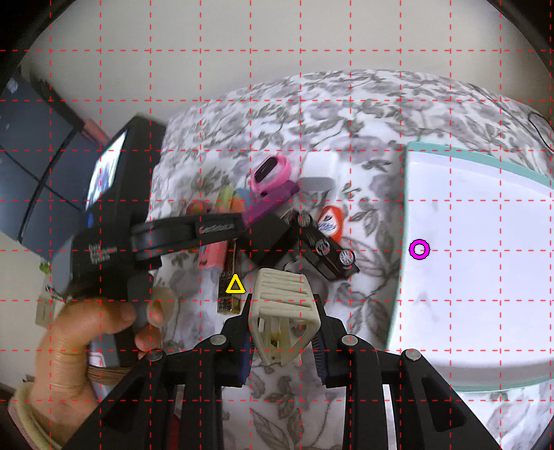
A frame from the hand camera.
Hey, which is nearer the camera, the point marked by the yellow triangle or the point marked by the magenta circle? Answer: the point marked by the magenta circle
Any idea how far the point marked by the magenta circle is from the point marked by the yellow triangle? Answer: about 18.7 cm
